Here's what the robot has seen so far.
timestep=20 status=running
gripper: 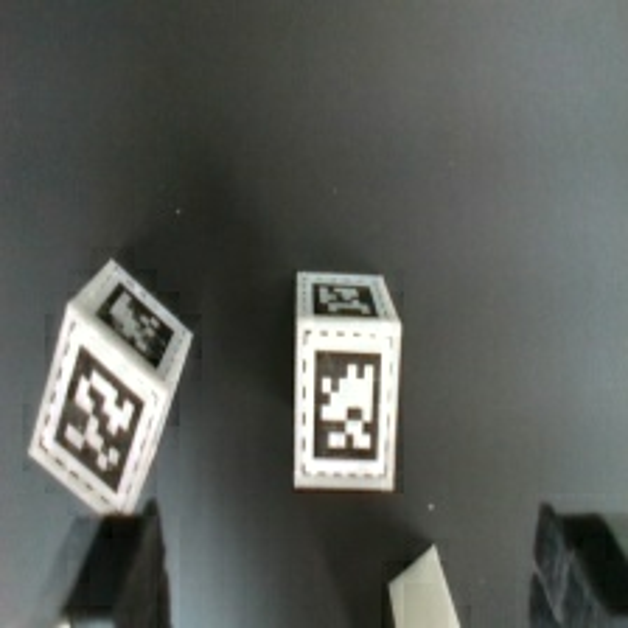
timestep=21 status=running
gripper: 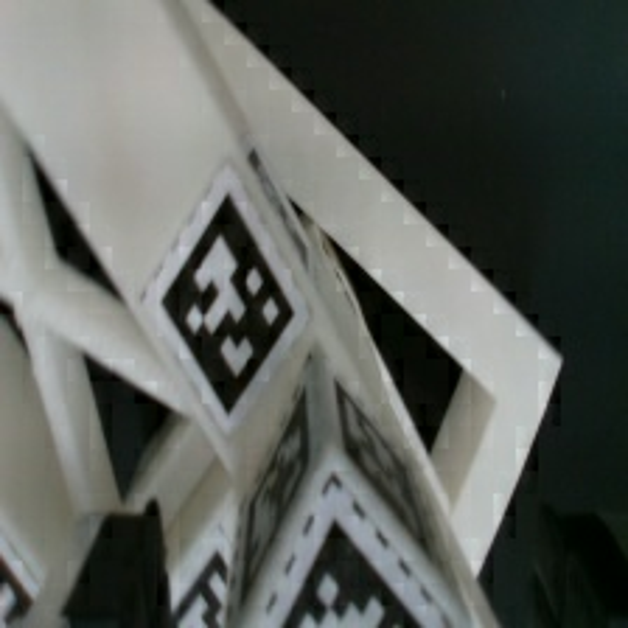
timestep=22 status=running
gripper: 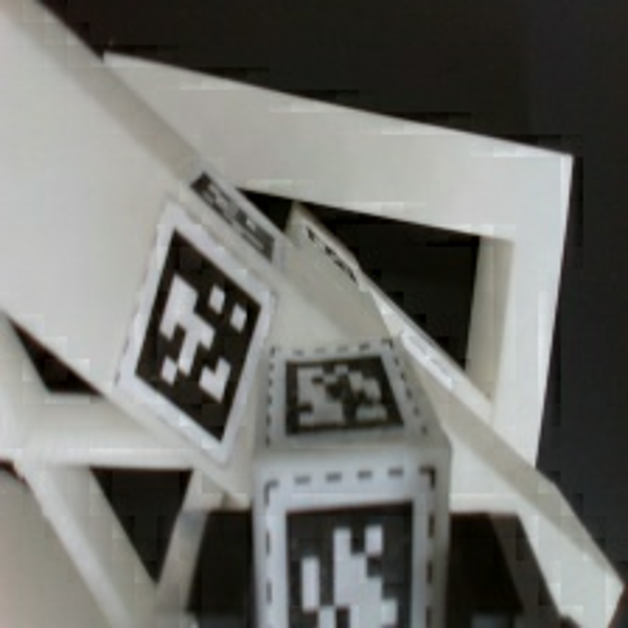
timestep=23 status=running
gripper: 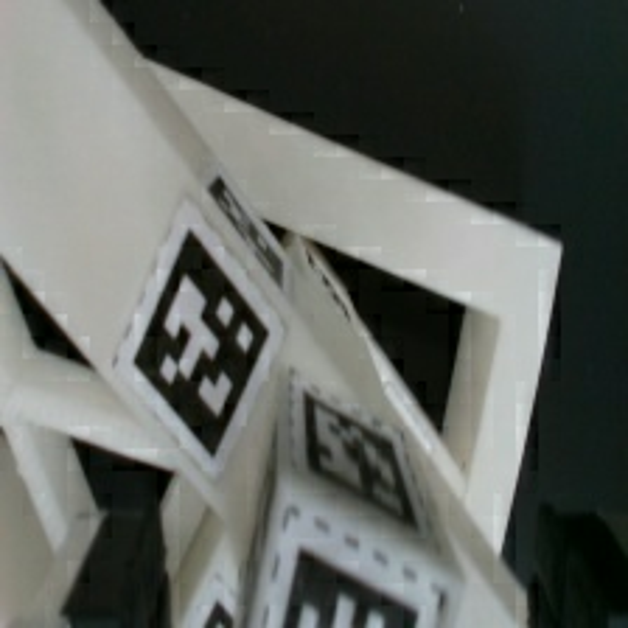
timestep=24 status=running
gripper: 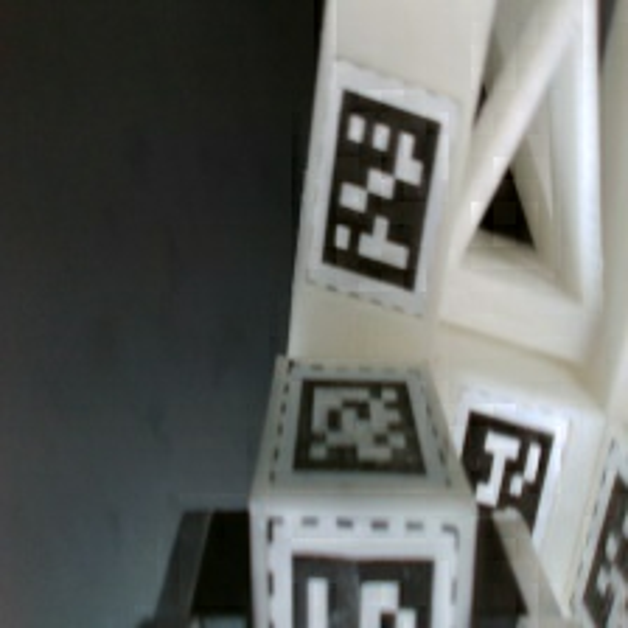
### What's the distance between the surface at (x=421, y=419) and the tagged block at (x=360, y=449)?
~1.2 centimeters

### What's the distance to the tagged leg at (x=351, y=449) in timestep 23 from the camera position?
~8.4 centimeters

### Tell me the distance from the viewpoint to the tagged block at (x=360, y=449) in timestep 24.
~6.9 centimeters

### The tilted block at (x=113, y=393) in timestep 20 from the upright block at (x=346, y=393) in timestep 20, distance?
~6.8 centimeters

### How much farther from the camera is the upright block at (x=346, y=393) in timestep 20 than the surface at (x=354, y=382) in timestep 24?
4.5 centimeters

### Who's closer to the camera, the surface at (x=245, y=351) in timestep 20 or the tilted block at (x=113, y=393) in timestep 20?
the tilted block at (x=113, y=393) in timestep 20

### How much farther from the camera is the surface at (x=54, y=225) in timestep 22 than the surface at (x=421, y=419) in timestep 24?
2.1 centimeters

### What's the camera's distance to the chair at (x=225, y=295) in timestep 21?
~9.8 centimeters

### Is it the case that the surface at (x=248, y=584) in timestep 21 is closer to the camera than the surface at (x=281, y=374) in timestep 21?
yes

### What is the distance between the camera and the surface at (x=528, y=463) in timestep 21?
~21.8 centimeters

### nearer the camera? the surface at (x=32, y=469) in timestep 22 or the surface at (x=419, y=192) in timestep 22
the surface at (x=32, y=469) in timestep 22

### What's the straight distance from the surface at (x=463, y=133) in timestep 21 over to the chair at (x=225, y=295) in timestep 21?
~13.1 centimeters

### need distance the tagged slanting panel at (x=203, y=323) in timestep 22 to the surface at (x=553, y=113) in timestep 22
~16.5 centimeters

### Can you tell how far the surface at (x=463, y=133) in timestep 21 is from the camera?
~19.1 centimeters

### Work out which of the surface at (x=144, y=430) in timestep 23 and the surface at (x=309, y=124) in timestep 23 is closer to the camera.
the surface at (x=144, y=430) in timestep 23

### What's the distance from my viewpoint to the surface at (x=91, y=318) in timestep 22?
~9.7 centimeters

